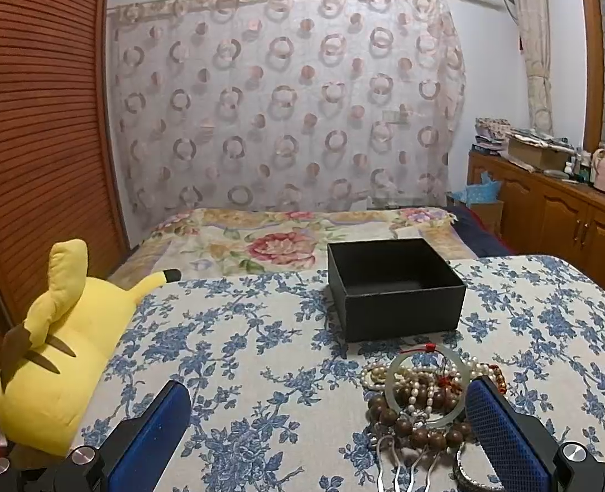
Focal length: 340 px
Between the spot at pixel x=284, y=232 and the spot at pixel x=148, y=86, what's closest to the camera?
The spot at pixel x=284, y=232

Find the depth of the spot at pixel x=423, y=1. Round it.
Roughly 70 inches

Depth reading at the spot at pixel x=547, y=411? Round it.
Roughly 9 inches

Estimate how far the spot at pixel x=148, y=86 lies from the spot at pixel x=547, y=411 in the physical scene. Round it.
Roughly 94 inches

